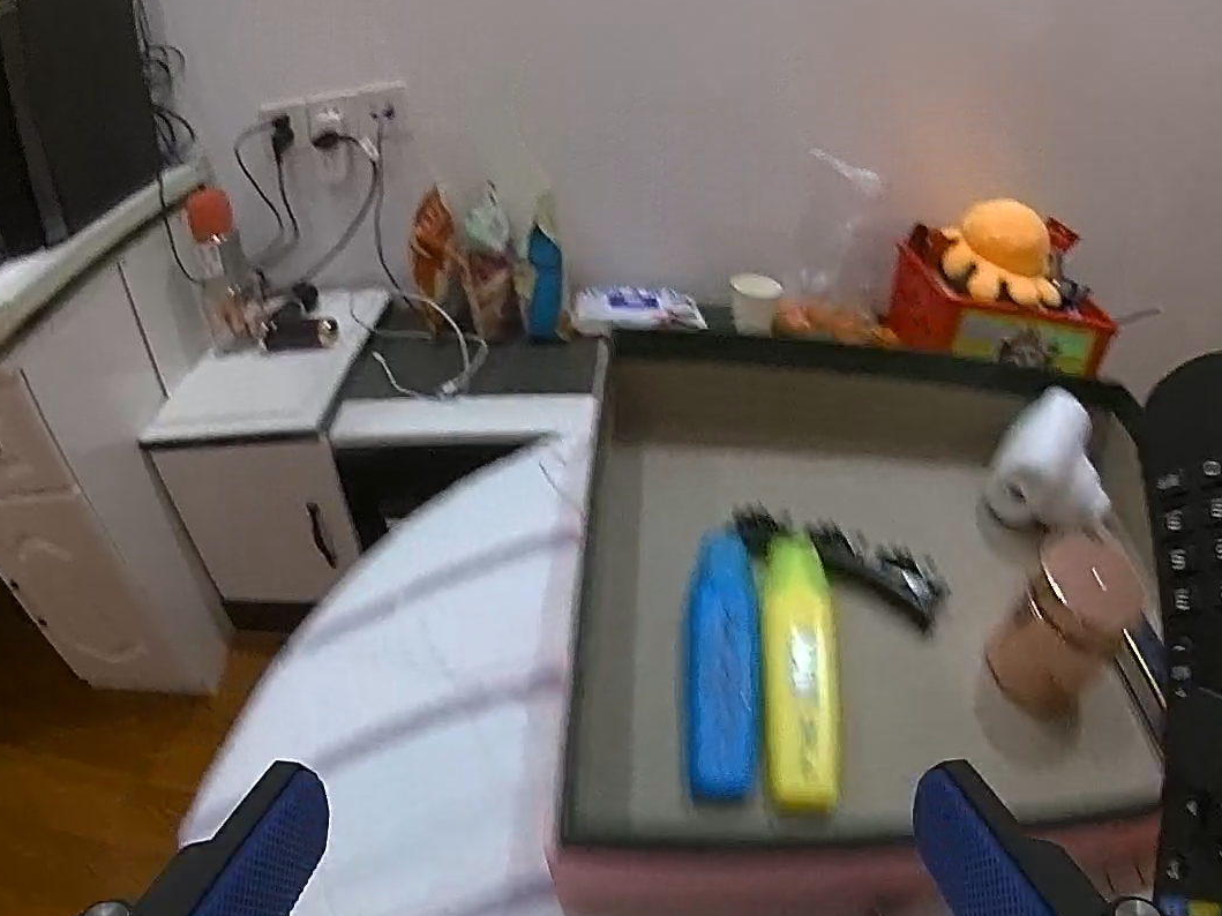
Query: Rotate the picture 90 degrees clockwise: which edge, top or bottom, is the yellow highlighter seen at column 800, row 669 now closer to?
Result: Bottom.
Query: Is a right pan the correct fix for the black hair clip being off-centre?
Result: Yes.
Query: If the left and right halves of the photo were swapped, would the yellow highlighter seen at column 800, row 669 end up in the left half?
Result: Yes.
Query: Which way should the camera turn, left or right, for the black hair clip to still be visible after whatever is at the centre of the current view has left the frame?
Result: Right.
